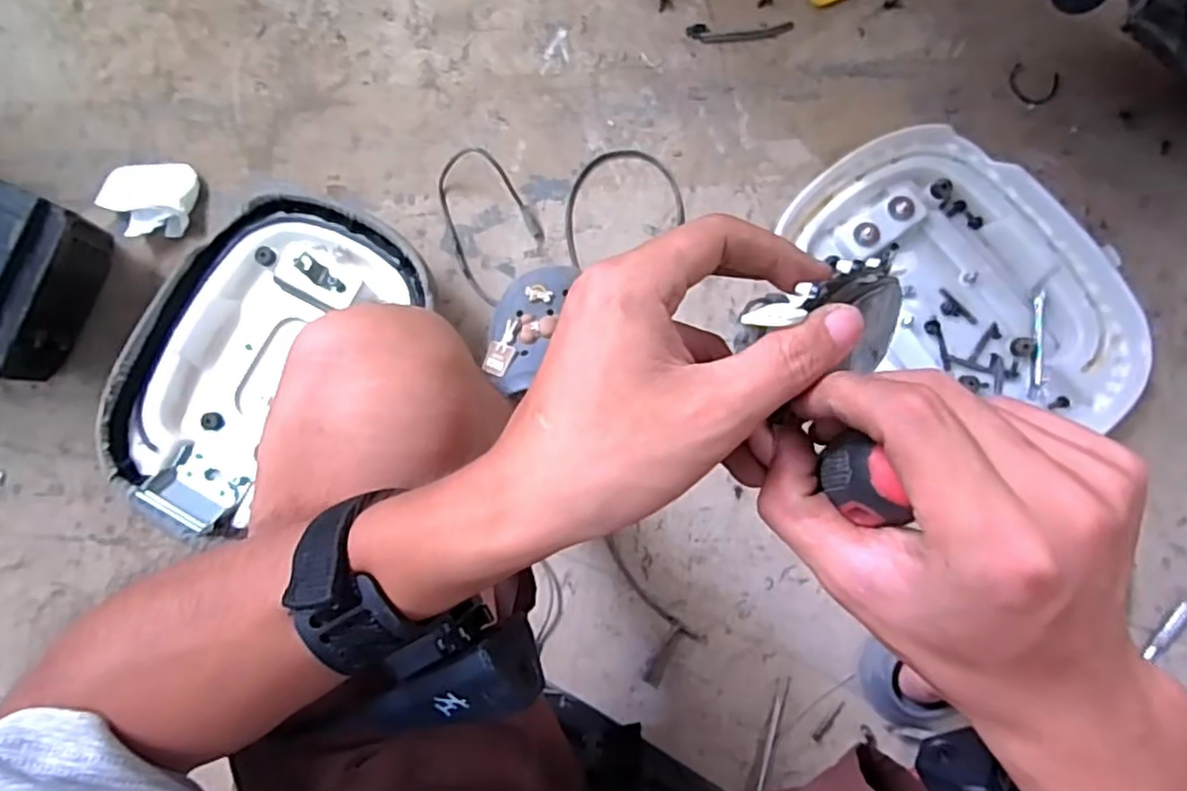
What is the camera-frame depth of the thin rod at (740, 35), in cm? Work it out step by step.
Edges: (686, 35), (791, 30)
True size parallel to the image plane ≈ 12.1 cm
Size in pixels = sqrt((791 - 686)^2 + (35 - 30)^2) = 105 px
Focal length ≈ 680 px
Depth = focal length * true size / size in pixels = 680 * 12.1 / 105 = 78.4 cm
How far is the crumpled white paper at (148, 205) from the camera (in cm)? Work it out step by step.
Edges: (94, 199), (200, 199)
True size parallel to the image plane ≈ 12.5 cm
Size in pixels = 200 - 94 = 106 px
Depth = focal length * true size / size in pixels = 680 * 12.5 / 106 = 80.2 cm
